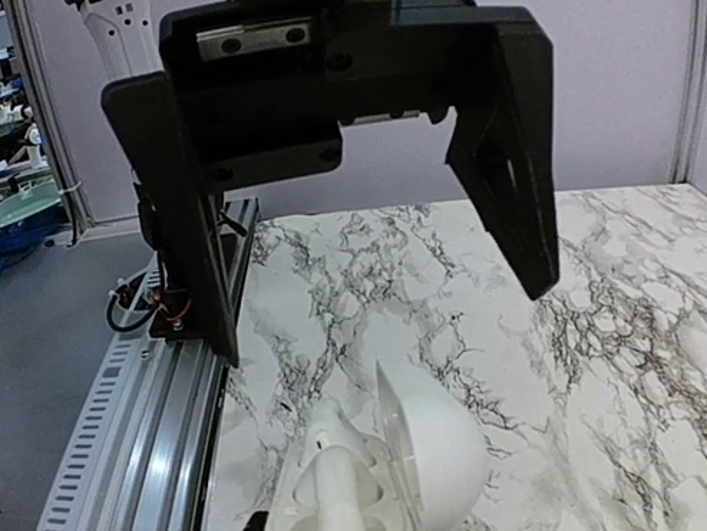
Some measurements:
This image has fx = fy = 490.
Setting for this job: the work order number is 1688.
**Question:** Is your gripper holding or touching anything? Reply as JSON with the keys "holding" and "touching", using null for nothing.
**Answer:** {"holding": null, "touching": null}

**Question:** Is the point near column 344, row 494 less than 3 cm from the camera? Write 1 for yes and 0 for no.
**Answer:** 0

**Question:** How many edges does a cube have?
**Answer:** Twelve edges

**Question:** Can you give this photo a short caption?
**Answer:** Open black gripper above a marbled tabletop

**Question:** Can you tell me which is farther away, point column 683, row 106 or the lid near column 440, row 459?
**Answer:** point column 683, row 106

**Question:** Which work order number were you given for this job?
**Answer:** The work order number is 1688.

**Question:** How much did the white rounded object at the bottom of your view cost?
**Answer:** Can't tell from the photo

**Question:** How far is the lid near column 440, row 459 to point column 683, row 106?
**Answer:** roughly 88 cm

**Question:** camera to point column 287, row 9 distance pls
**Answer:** roughly 14 cm

